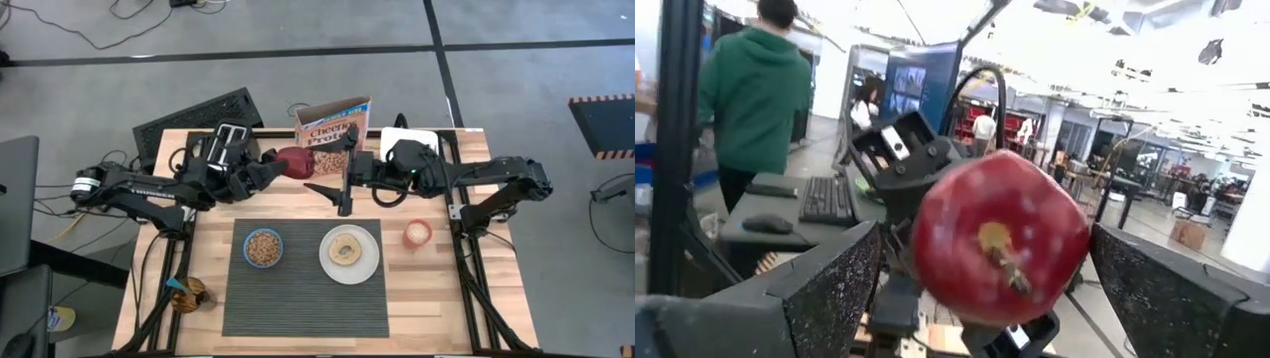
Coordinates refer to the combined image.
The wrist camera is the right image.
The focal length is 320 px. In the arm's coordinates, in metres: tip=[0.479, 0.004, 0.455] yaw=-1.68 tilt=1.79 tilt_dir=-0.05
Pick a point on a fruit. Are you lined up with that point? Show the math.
Fruit: at (997, 238)
Spot straight below the gripper: (986, 236)
Error right in the picture ≈ 0.003 m
Error up in the picture ≈ -0.008 m
Picture right, in the arm's axes = (cos(yaw), sin(yaw)) = (cos(-1.68), sin(-1.68)) = (-0.109, -0.994)
Picture up, in the arm's axes = (-sin(yaw), cos(yaw)) = (0.994, -0.109)
Move = error right · picture right + error up · picture up = 0.003 · (-0.109, -0.994) + (-0.008) · (0.994, -0.109) = (-0.008, -0.002) m
Target = tip + move = (0.479, 0.004) + (-0.008, -0.002) = (0.471, 0.002) m
Length of the move = √((-0.008)² + (-0.002)²) = 0.008 m
Lined up (within 0.02 m)? 0.008 < 0.02, so yes
